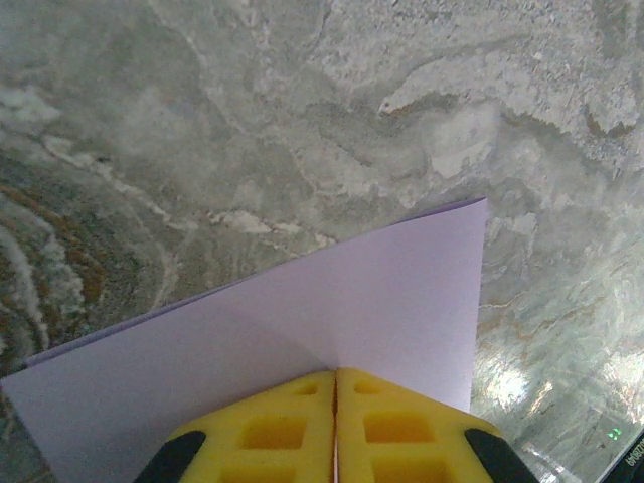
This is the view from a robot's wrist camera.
[INFO] delta to the paper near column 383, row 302 (gripper frame) (cm): right: 1.2, then up: 1.8, then forward: 1.0
